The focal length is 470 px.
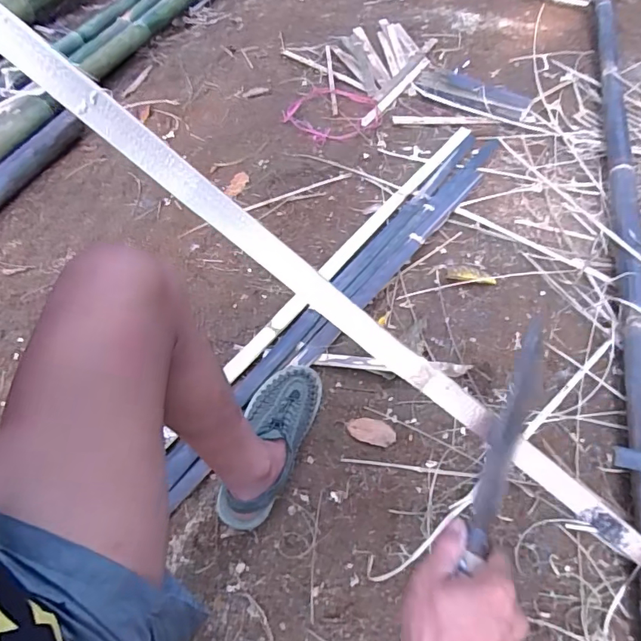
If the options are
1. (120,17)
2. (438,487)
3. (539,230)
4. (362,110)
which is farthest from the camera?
(120,17)

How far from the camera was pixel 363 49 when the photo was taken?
64.16 inches

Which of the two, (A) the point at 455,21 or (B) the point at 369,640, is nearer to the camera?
(B) the point at 369,640

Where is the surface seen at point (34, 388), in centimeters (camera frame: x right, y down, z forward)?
(-24.6, 5.9, 40.6)

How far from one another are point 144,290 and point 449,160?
1.02 meters

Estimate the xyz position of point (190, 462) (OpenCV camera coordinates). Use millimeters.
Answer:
(-215, 235, 779)

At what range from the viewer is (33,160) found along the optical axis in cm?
127.9

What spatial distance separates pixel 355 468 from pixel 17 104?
1.45 metres

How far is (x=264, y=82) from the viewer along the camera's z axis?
1.55 meters

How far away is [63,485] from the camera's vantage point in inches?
15.75

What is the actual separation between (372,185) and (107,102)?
0.96m

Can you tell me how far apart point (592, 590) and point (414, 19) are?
1825 millimetres

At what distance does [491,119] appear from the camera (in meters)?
1.36

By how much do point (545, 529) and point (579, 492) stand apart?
10.40 inches

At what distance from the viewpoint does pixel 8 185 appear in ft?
4.13

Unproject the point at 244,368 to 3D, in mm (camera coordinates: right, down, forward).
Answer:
(-146, 92, 908)

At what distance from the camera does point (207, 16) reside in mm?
1849

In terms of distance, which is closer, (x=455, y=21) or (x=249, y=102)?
(x=249, y=102)

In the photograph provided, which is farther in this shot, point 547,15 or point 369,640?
point 547,15

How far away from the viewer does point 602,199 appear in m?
1.15

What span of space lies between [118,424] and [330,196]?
91.1cm

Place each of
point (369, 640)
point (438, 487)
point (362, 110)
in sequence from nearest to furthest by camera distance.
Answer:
point (369, 640), point (438, 487), point (362, 110)

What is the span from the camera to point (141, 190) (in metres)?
1.25
